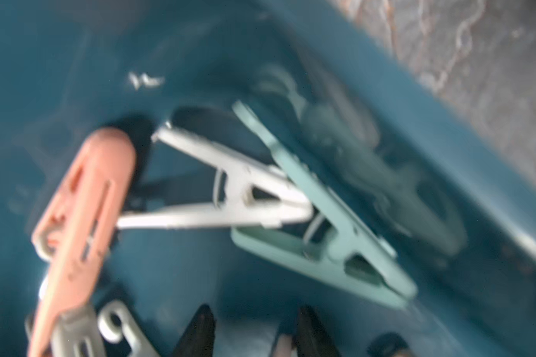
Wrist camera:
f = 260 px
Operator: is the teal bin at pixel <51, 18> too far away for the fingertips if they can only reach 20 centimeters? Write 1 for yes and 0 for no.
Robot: 0
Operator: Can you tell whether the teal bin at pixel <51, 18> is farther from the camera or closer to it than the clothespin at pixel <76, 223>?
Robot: closer
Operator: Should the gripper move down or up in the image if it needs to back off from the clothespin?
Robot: down
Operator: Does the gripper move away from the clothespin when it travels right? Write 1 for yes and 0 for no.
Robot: 1
